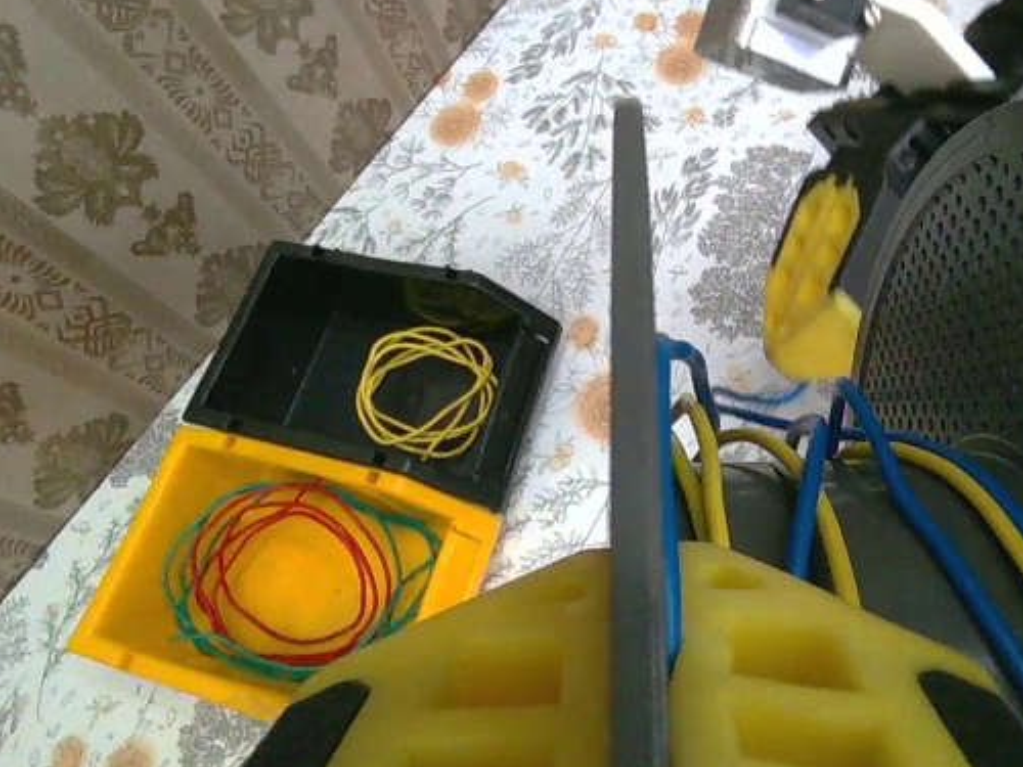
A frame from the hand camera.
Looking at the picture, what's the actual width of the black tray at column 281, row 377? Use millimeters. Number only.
117
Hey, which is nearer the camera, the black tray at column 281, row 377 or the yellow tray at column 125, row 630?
yellow tray
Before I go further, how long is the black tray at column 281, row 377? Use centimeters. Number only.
18.3
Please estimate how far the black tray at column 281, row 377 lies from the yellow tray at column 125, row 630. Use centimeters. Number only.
16.2
